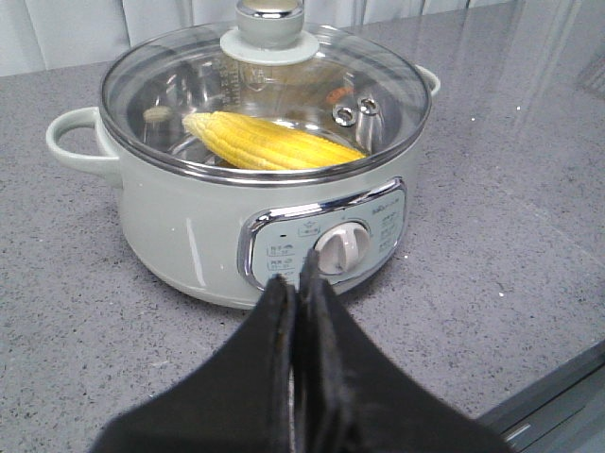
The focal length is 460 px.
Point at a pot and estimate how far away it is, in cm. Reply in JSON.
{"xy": [215, 226], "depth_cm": 27.9}
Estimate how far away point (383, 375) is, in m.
0.074
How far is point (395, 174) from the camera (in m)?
0.297
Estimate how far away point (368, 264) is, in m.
0.317
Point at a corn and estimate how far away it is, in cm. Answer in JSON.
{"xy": [252, 143], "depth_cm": 36.7}
